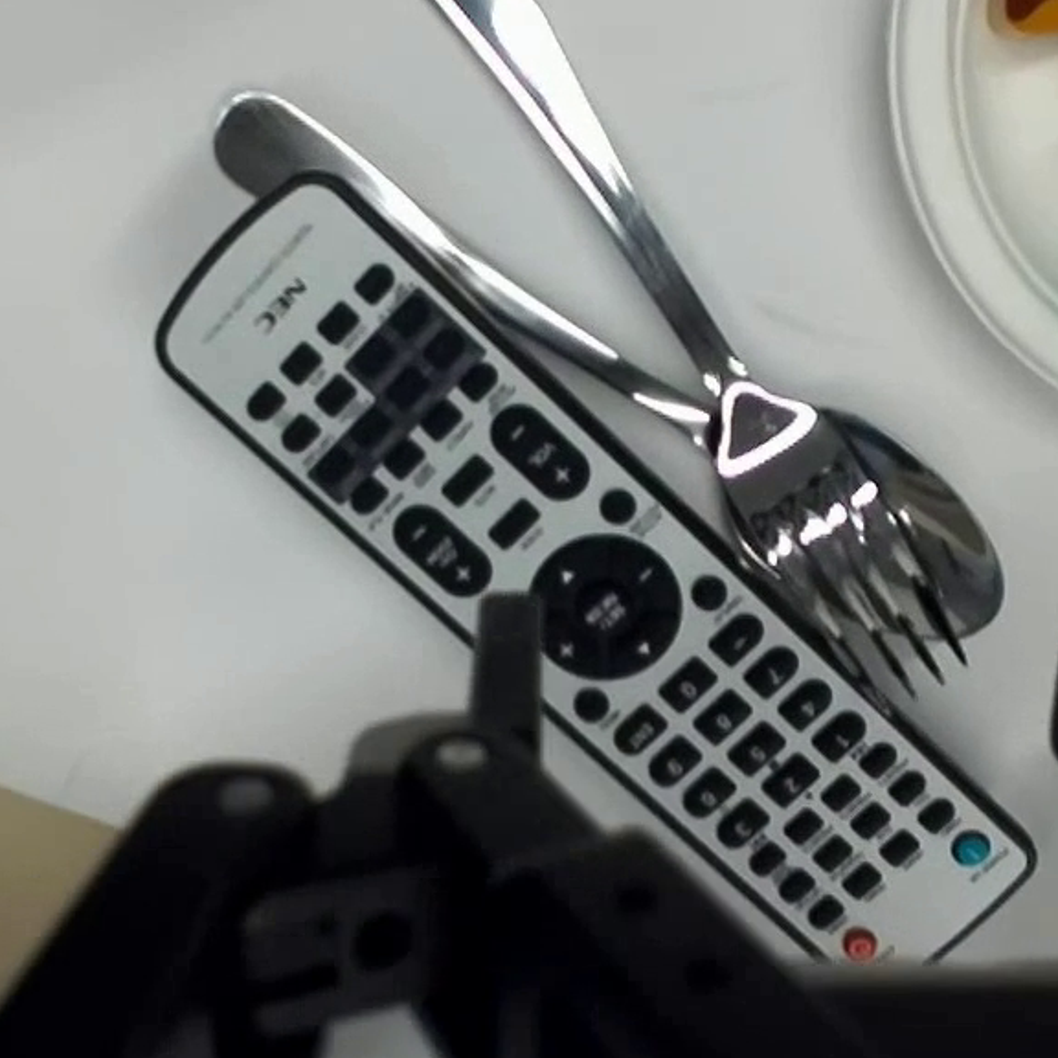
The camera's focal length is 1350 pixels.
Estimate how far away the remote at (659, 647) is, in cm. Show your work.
Physical size: about 20.1 cm
Endpoints: (220, 241), (965, 931)
Size in the image = sqrt((965 - 220)^2 + (931 - 241)^2) = 1015 px
Depth = focal length * physical size / size in the image = 1350 * 20.1 / 1015 = 26.7 cm
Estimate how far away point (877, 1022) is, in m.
0.089
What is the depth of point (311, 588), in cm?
28.2
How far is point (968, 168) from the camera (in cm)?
25.3
